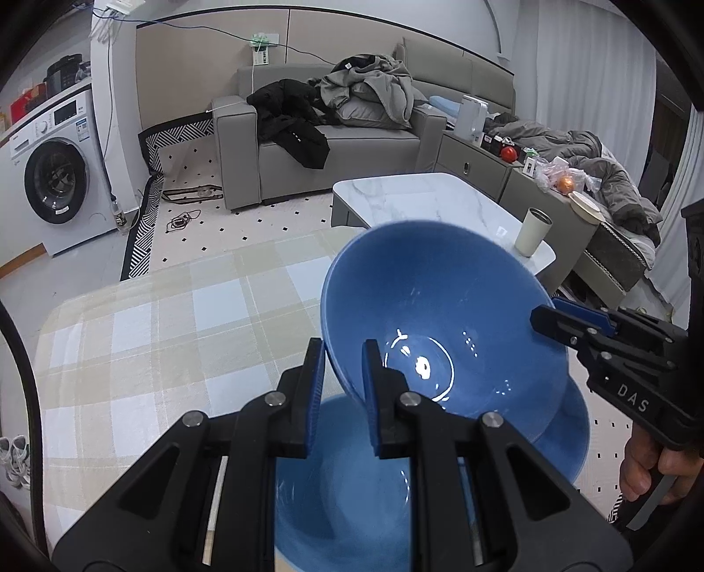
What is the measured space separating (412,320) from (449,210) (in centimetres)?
93.8

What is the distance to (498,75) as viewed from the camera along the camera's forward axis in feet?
8.040

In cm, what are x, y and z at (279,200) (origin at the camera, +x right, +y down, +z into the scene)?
(-44.7, -60.6, 197.4)

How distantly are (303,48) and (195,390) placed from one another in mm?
2743

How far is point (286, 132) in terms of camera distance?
160.5 cm

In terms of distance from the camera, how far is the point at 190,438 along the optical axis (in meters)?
0.062

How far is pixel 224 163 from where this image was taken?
1.561 m

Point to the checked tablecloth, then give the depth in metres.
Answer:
(154, 330), 0.404 metres

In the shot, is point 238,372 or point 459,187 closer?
point 238,372

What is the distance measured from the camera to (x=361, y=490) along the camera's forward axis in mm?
247

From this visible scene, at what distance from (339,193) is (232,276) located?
2.271ft

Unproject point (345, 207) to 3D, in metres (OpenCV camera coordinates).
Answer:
(0.026, -0.277, 1.006)

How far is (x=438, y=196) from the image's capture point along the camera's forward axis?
3.701ft

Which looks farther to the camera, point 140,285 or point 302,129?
point 302,129

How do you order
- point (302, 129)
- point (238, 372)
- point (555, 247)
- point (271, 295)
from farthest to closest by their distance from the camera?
point (302, 129) → point (555, 247) → point (271, 295) → point (238, 372)

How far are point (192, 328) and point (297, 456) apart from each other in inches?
16.71

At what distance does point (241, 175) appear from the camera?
1670 mm

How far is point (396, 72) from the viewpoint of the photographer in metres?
1.802
